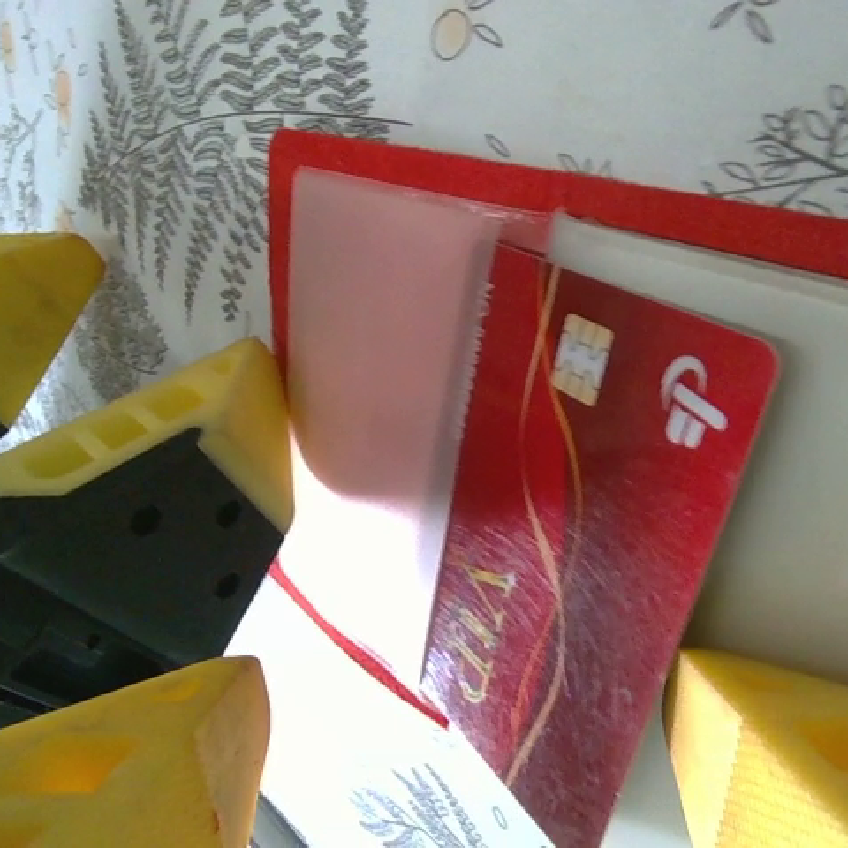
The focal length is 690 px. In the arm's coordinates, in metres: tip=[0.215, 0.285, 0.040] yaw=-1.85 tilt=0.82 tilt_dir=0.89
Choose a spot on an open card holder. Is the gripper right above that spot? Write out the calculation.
Open card holder: at (682, 205)
Spot straight below the gripper: (555, 637)
Error right in the picture ≈ 0.016 m
Error up in the picture ≈ 0.064 m
Picture right, in the arm's axes = (cos(yaw), sin(yaw)) = (cos(-1.85), sin(-1.85)) = (-0.276, -0.961)
Picture up, in the arm's axes = (-sin(yaw), cos(yaw)) = (0.961, -0.276)
Move = error right * picture right + error up * picture up = 0.016 * (-0.276, -0.961) + 0.064 * (0.961, -0.276) = (0.057, -0.033) m
Goal = tip + move = (0.215, 0.285) + (0.057, -0.033) = (0.272, 0.252) m
Distance to move = sqrt(0.057^2 + (-0.033)^2) = 0.066 m
Lined up (within 0.02 m)? 0.066 >= 0.02, so no
